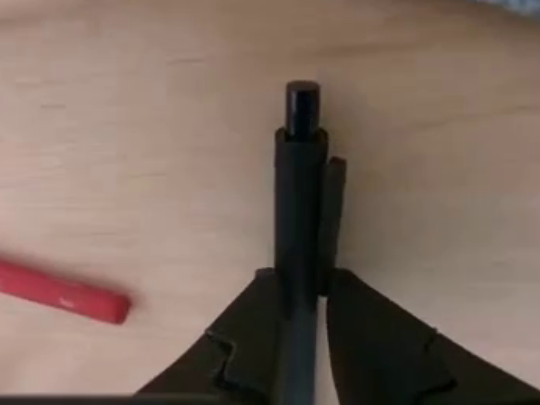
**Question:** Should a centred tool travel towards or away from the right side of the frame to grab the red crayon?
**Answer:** Away from.

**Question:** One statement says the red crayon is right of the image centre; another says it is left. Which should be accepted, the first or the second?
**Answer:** The second.

